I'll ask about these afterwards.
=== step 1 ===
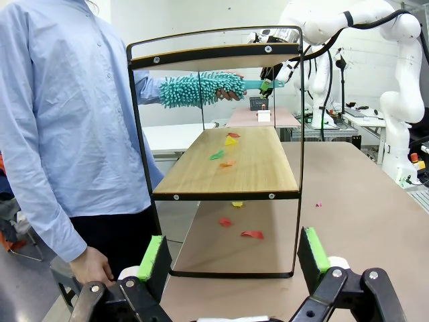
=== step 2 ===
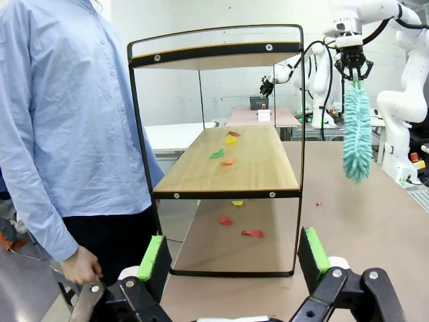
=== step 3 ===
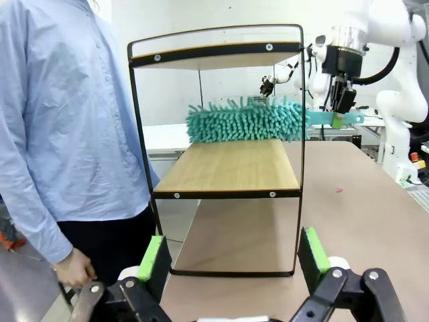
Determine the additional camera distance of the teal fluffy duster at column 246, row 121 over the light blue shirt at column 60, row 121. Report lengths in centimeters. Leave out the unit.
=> 12
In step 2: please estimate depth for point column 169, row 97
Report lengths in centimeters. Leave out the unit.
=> 300
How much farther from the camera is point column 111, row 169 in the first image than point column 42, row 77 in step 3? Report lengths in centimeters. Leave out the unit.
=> 16
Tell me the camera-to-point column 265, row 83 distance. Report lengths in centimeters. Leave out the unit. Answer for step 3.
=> 207
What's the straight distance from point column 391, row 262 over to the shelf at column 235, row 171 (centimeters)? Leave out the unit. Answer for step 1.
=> 33
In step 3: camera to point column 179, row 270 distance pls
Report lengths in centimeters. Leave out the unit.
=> 39
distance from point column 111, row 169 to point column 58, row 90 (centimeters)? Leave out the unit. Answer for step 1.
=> 20
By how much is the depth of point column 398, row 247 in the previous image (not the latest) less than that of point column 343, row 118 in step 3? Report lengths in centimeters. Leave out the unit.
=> 10
